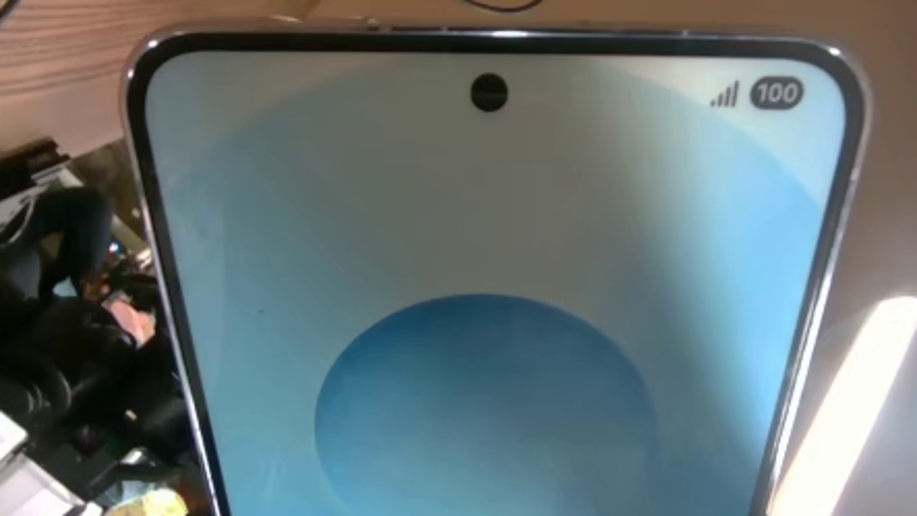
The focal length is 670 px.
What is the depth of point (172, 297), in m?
0.074
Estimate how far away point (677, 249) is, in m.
0.070
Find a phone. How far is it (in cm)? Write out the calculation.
Location: (493, 226)
Endpoints: (179, 352), (808, 352)
Apparent span = 808 - 179 = 629 px
Physical span: about 7.1 cm
Distance from the camera = focal length * physical span / apparent span = 670 * 7.1 / 629 = 7.6 cm
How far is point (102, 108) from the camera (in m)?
0.564
